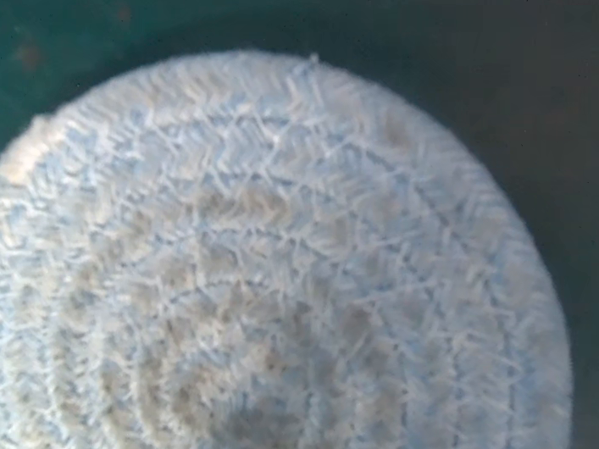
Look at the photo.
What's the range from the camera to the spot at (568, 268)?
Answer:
91 millimeters
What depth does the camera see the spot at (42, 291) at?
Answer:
96 millimeters
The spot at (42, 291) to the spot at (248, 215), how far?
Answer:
39 millimeters
